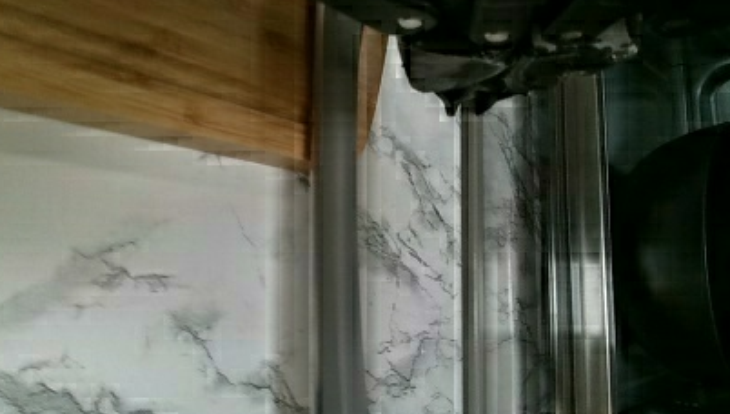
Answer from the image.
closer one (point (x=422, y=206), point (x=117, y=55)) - point (x=117, y=55)
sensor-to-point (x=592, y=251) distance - 320mm
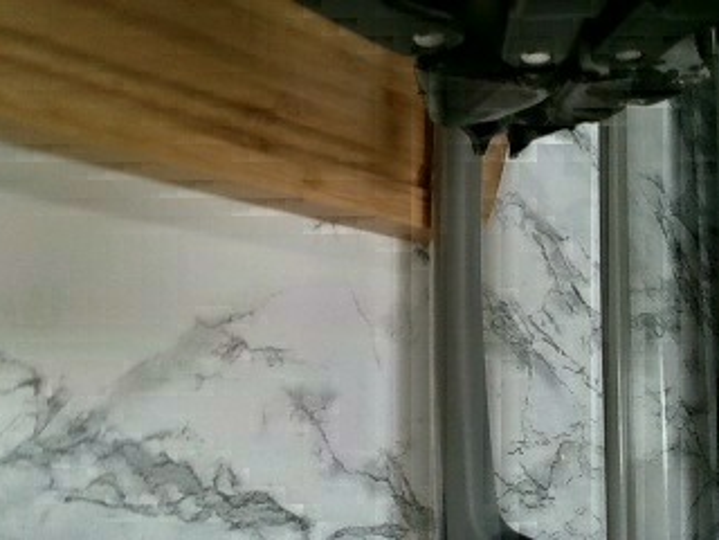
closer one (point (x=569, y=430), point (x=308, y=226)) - point (x=308, y=226)
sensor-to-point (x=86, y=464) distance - 193mm
